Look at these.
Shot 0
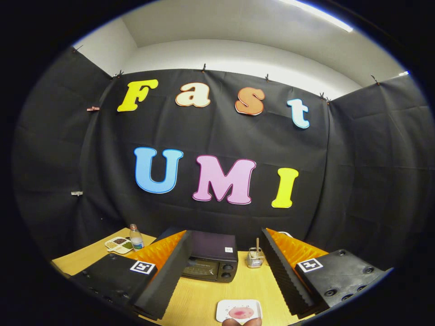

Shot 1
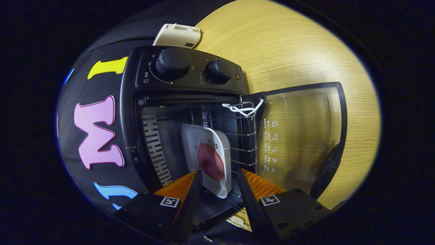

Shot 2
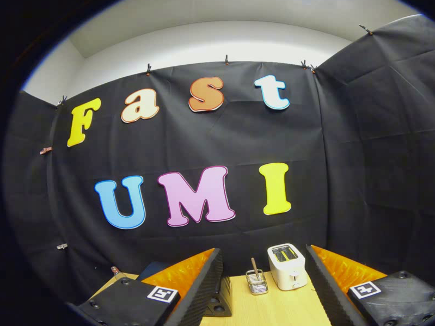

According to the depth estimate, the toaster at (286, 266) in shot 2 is 48.4 cm from the camera.
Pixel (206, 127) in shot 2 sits 89.9 cm from the camera.
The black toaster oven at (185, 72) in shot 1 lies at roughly 9.9 cm from the camera.
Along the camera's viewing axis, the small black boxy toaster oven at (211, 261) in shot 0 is 39.0 cm out.
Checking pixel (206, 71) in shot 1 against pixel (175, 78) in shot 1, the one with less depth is pixel (175, 78) in shot 1.
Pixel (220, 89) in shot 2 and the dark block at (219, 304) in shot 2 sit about 109.3 cm from each other.
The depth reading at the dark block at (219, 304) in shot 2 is 36.0 cm.
